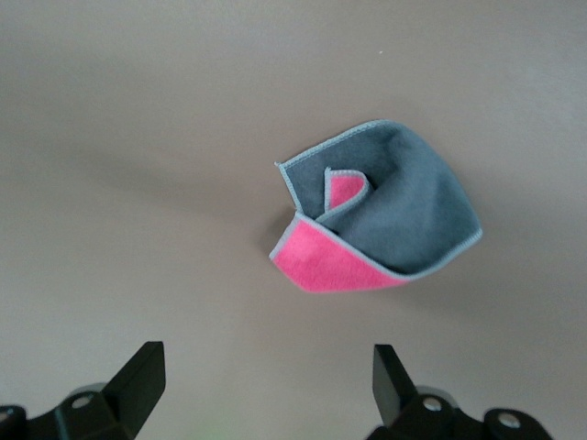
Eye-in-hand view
Question: The towel at pixel (x=383, y=215) sideways from the fingers: how far?
Answer: Right 9.1 centimeters

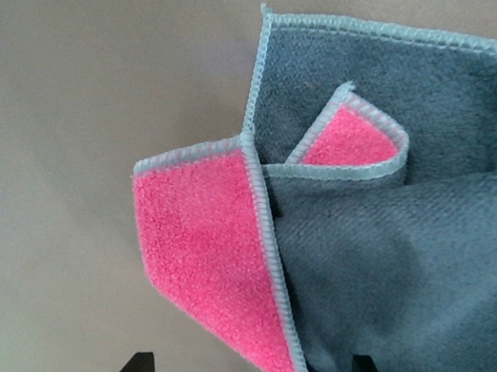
Question: The towel at pixel (x=387, y=215) sideways from the fingers: how far?
Answer: Right 5.0 centimeters

